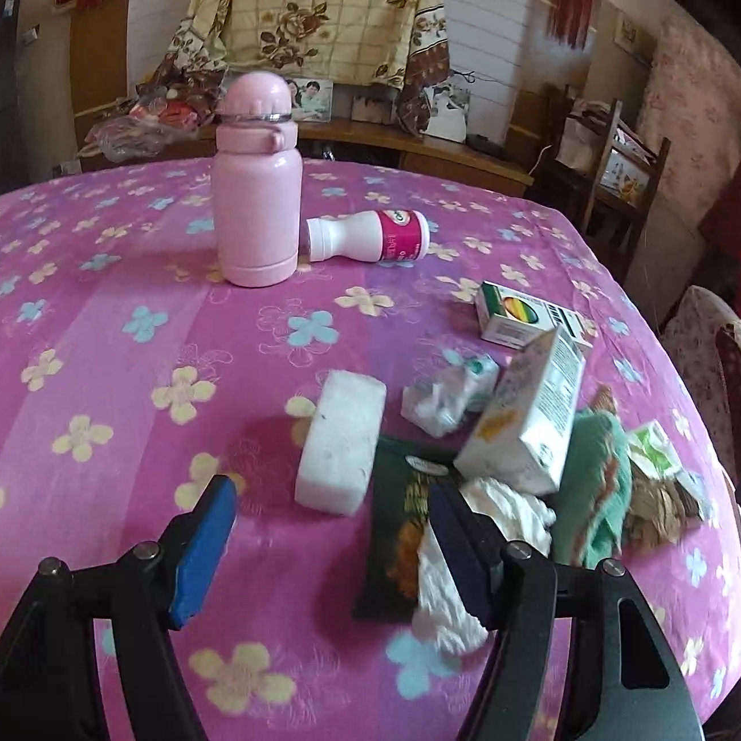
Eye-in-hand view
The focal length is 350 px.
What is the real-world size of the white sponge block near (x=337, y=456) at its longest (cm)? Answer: roughly 7 cm
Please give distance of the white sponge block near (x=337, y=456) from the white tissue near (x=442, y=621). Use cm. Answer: roughly 8 cm
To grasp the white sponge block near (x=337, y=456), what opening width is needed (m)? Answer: roughly 0.03 m
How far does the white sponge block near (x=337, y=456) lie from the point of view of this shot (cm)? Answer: roughly 14 cm
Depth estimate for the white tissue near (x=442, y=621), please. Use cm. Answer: roughly 10 cm
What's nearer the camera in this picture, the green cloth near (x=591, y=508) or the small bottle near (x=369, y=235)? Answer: the green cloth
